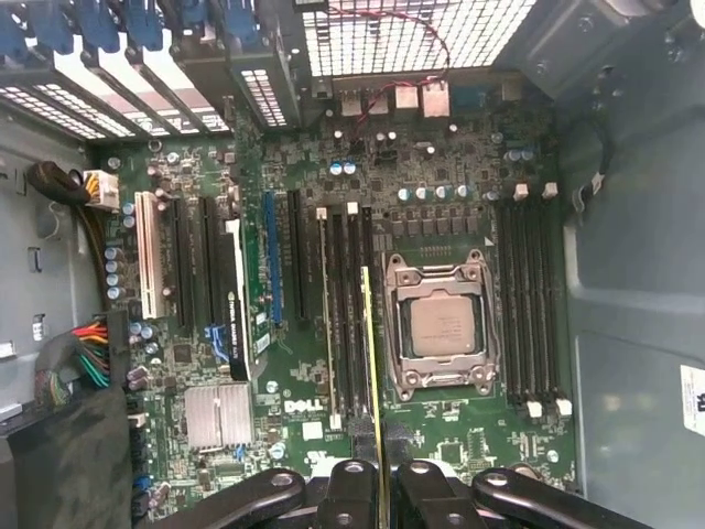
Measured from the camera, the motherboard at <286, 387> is 31 centimetres away.
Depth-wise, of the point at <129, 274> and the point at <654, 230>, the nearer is the point at <654, 230>.
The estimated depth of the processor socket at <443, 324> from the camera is 30 centimetres.
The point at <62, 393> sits 24 centimetres from the camera.
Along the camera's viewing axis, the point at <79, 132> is 28 centimetres out.
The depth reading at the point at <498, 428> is 31 centimetres.
